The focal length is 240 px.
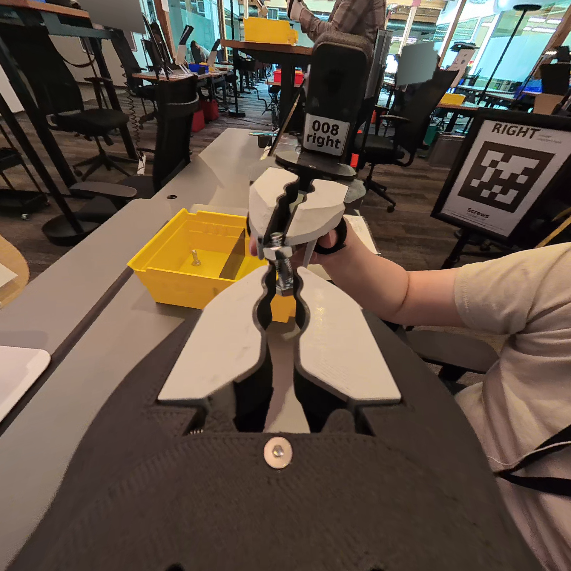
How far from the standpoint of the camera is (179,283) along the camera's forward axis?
41.0cm

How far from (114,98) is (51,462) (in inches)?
131.78

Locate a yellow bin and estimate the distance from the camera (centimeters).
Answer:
[173, 277], 40.0 centimeters

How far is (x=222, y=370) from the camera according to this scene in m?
0.071

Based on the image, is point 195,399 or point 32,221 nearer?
point 195,399

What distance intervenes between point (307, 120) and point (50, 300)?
1.823 feet

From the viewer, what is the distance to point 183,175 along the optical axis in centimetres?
102.8

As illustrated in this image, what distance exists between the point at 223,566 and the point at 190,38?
7.188 meters

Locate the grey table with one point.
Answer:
(92,277)

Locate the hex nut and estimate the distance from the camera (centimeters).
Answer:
[276, 250], 13.1 centimeters

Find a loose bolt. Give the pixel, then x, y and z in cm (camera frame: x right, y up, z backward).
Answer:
(195, 258), at (-20.4, 6.1, -54.8)

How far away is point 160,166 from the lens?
3.373ft

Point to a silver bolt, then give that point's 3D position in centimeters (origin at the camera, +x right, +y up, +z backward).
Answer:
[283,271], at (-0.1, 0.8, -13.8)

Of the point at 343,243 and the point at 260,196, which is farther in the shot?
the point at 343,243

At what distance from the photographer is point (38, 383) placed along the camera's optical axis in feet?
1.154

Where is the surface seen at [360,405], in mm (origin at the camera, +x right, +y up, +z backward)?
(20, -31, -63)

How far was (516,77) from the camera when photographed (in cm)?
429.5

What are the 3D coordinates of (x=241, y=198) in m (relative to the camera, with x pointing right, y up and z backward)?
(-0.166, 0.333, -0.919)

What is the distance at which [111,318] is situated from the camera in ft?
1.446

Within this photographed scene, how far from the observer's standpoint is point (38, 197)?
1956 millimetres

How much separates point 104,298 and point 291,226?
49.9cm

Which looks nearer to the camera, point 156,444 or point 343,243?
point 156,444
